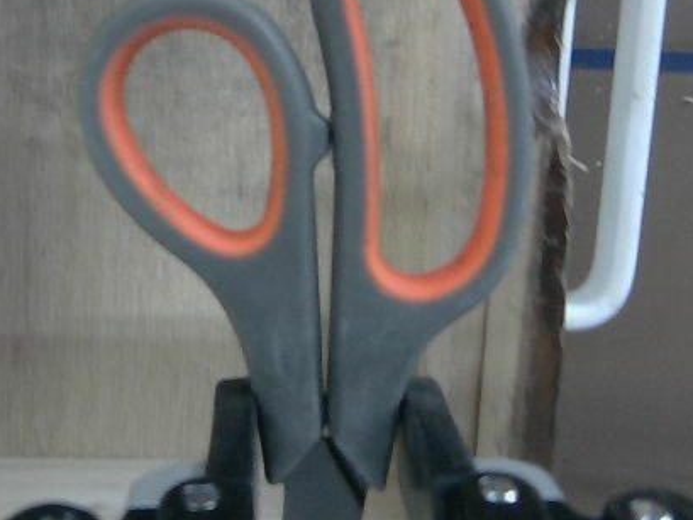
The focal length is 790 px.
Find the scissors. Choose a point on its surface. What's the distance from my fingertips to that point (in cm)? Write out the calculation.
Where the fingertips would meet: at (326, 429), depth ≈ 16.0 cm
Scissors: at (326, 432), depth ≈ 14.6 cm
Ahead = object depth − fingertip depth = 14.6 − 16.0 = -1.4 cm
Right of the fingertips ≈ -0.1 cm
Down from the fingertips ≈ -0.4 cm
Total distance = √(ahead² + right² + down²) = √((-1.4)² + (-0.1)² + (-0.4)²) = 1.5 cm
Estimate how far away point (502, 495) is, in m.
0.111
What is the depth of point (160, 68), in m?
0.261
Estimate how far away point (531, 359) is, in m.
0.212
